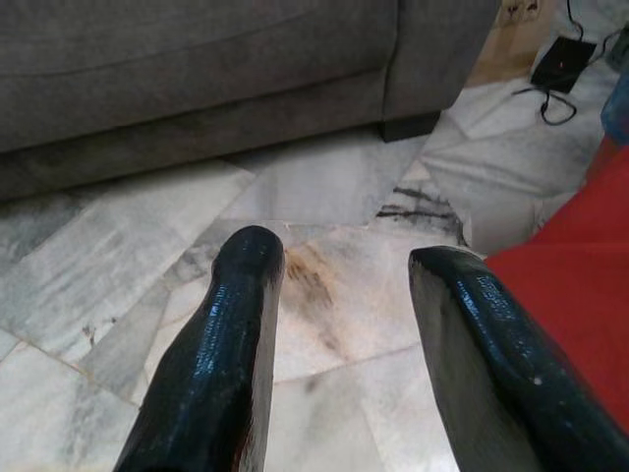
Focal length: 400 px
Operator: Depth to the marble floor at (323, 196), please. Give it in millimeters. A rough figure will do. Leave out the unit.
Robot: 871
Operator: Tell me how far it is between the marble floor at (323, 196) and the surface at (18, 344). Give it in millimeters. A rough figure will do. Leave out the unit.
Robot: 645
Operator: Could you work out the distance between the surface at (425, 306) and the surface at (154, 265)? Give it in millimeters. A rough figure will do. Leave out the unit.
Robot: 789
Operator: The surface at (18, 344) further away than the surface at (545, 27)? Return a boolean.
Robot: false
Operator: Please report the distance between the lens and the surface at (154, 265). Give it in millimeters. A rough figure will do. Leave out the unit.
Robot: 799
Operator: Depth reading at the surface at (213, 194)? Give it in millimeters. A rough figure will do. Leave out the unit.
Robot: 897
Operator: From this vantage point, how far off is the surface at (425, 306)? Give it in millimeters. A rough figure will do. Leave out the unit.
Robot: 95
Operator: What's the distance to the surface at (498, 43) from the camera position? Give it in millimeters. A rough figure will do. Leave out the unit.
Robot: 986
